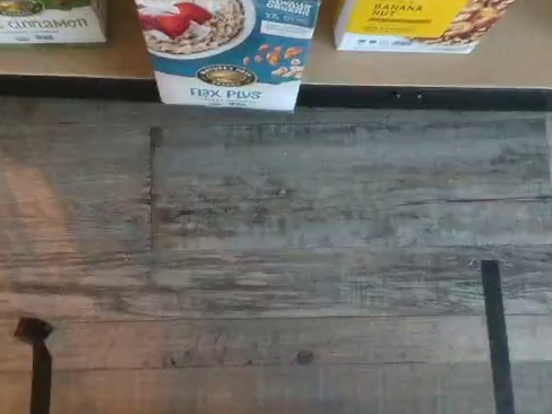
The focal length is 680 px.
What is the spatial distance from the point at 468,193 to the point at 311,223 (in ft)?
0.564

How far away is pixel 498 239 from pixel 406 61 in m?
0.213

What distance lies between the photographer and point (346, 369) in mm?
689

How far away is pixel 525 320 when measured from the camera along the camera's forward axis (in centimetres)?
70.9

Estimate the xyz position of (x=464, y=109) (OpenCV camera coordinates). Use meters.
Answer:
(0.202, -0.105, 0.738)

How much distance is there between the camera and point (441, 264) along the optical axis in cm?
71.5

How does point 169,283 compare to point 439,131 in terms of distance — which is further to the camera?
point 439,131

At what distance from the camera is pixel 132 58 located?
0.654 m

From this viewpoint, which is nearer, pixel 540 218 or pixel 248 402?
pixel 248 402

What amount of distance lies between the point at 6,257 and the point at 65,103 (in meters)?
0.171

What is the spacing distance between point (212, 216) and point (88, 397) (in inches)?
8.56

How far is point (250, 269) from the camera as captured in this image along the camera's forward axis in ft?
2.304

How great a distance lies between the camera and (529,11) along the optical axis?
0.692m

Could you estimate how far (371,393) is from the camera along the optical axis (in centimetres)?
68.6

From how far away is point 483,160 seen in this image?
0.740 meters

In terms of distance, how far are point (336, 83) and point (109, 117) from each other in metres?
0.244

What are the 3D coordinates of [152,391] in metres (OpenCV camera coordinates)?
(-0.123, 0.184, 0.676)

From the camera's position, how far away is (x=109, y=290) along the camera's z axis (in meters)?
0.691

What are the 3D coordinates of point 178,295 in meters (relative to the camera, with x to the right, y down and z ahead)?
(-0.100, 0.091, 0.694)

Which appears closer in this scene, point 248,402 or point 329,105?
point 248,402

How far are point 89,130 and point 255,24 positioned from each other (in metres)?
0.294
